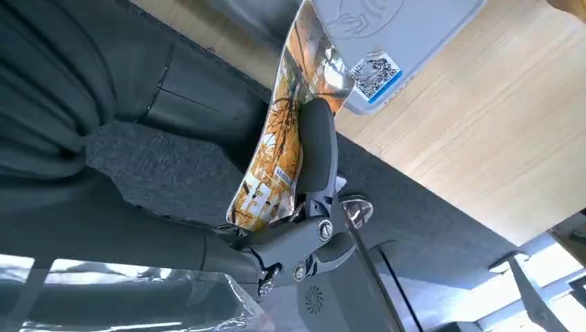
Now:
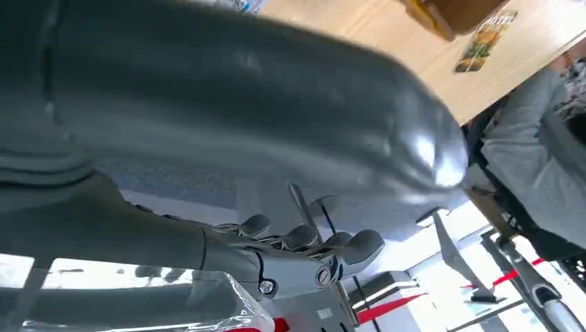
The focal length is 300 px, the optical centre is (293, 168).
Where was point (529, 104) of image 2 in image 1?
out of view
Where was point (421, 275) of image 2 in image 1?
[495, 327]
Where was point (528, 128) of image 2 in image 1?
out of view
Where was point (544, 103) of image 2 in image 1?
out of view
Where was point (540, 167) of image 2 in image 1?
out of view
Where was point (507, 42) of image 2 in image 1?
out of view
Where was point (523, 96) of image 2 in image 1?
out of view
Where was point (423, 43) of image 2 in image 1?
out of view
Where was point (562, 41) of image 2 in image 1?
out of view
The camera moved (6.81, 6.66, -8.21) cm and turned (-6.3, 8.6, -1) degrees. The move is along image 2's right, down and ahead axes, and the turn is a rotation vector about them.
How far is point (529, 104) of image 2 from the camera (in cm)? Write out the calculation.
Same point in image 1: out of view, so can't triangulate
Depth by eye ~ 65.9 cm
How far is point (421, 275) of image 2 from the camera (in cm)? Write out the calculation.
Same point in image 1: (495, 327)
Lens distortion: small
With the camera's turn undone = (495, 327) rotated by (6.3, -8.6, 1) degrees = (425, 279)
Parallax in x = 425 - 421 = 4 px, too small to triangulate
Depth by eye ~ 527.6 cm
